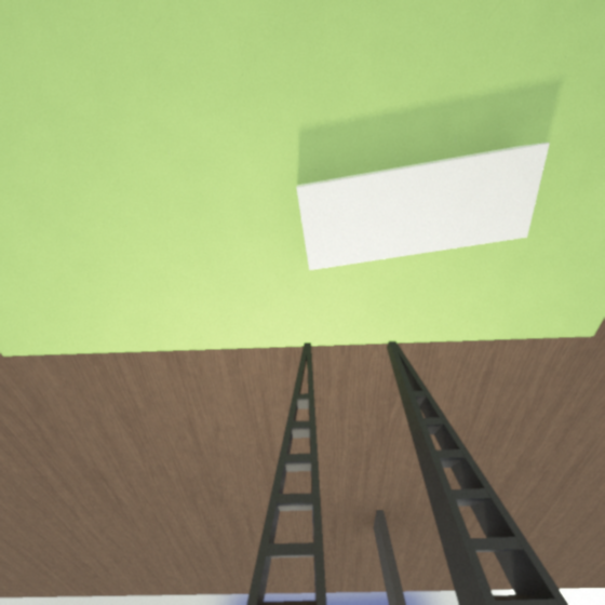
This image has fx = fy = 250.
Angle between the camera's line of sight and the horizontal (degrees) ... 63
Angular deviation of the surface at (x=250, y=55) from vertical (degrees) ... 90
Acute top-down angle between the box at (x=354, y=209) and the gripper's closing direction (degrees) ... 8
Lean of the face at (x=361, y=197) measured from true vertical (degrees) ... 90
